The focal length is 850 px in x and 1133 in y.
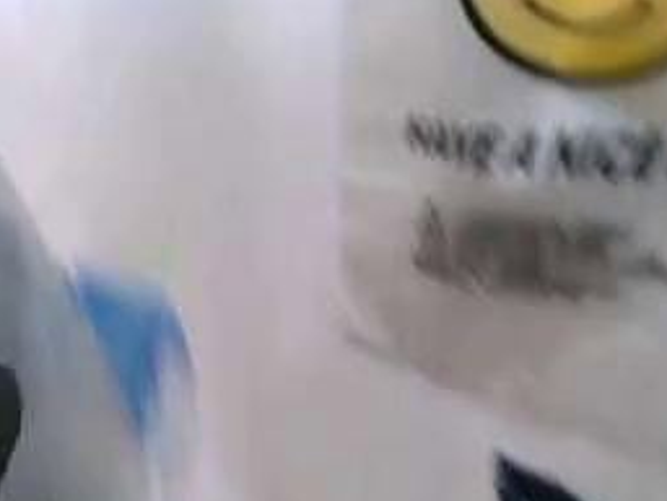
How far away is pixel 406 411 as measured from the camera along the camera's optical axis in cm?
53.7

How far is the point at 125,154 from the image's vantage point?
0.670 m

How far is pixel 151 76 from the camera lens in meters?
0.631

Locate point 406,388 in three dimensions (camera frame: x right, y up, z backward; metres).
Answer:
(0.045, -0.065, -0.533)

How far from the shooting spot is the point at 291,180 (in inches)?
22.15

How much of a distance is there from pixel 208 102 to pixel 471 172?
0.217m

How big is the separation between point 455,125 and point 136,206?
309mm

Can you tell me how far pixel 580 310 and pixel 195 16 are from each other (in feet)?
0.991

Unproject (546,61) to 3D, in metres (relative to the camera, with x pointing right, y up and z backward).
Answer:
(0.103, 0.068, -0.428)

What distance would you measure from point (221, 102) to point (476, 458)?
249mm

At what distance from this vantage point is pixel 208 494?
687mm

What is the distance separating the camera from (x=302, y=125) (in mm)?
548

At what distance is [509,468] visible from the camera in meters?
0.496

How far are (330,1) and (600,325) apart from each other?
0.209m

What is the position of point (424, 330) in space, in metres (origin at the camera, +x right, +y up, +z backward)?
(0.053, -0.037, -0.507)

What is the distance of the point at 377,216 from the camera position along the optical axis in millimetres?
516

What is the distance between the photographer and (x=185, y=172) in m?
0.628

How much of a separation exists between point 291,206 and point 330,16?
99mm
